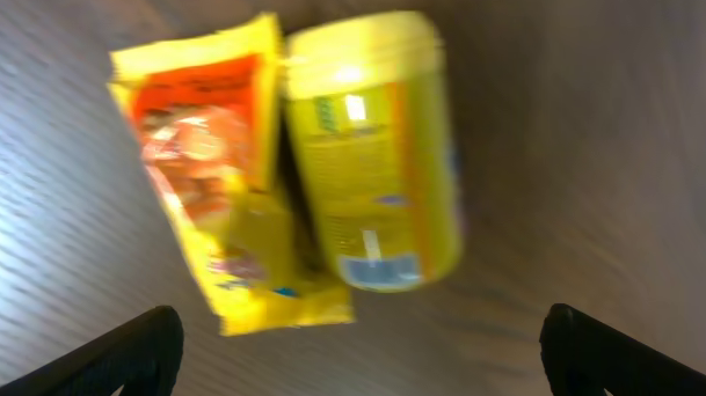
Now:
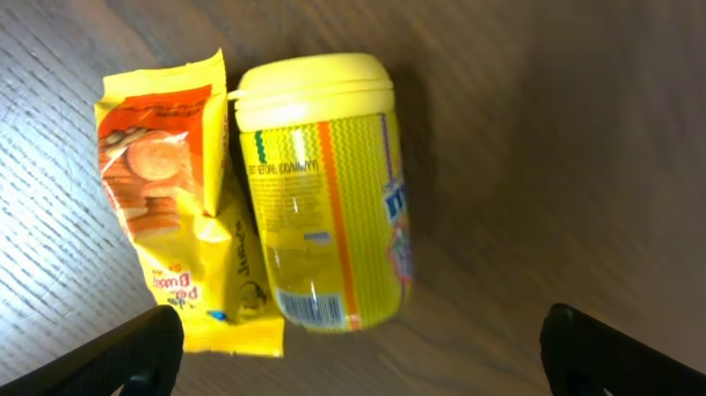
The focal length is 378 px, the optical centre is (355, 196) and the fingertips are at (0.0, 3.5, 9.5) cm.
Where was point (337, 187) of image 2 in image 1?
[407, 148]
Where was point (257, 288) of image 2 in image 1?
[313, 262]
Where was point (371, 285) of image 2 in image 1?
[438, 243]
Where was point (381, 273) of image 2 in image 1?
[444, 232]
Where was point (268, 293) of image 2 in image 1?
[322, 265]
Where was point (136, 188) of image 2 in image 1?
[183, 170]
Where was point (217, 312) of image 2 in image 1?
[281, 288]
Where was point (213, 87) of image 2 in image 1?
[259, 55]
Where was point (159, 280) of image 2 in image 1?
[217, 264]
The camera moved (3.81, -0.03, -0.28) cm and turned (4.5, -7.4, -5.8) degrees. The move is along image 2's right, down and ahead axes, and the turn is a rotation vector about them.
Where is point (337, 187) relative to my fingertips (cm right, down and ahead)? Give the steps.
Match in image 1: (407, 148)
Lens distortion: small
Without the rotation = (407, 148) rotated by (-4.5, 7.4, 5.8) degrees = (461, 185)
Shift in x = 461 - 337 = 124 px
Pixels from centre = 461 - 355 = 106 px
Depth = (focal length · move right - pixels from centre · move ahead) / shift = (378 · 3.81 - 106 · (-0.28)) / 124 = (1440.18 - (-29.68)) / 124 = 1469.86 / 124 = 11.9 cm
Right of the camera = (x - centre x) · depth / focal length = (337 - 355) · 11.9 / 378 = -0.6 cm
Down from the camera = (y - centre y) · depth / focal length = (187 - 196) · 11.9 / 378 = -0.3 cm
From the fingertips = (right, down, depth) - fingertips = (-0.6, -0.3, 11.9) - (0.0, 3.5, 9.5) = (-0.6, -3.8, 2.4) cm
Between the fingers? no
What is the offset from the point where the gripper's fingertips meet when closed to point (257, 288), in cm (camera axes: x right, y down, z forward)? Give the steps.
Match in image 1: (313, 262)
Lens distortion: small
Without the rotation = (313, 262) rotated by (-4.5, 7.4, 5.8) degrees = (354, 290)
Shift in x = 354 - 257 = 97 px
Pixels from centre = 354 - 355 = -1 px
Depth = (focal length · move right - pixels from centre · move ahead) / shift = (378 · 3.81 - (-1) · (-0.28)) / 97 = (1440.18 - 0.28) / 97 = 1439.9 / 97 = 14.8 cm
Right of the camera = (x - centre x) · depth / focal length = (257 - 355) · 14.8 / 378 = -3.8 cm
Down from the camera = (y - centre y) · depth / focal length = (288 - 196) · 14.8 / 378 = 3.6 cm
From the fingertips = (right, down, depth) - fingertips = (-3.8, 3.6, 14.8) - (0.0, 3.5, 9.5) = (-3.8, 0.1, 5.3) cm
Between the fingers? no
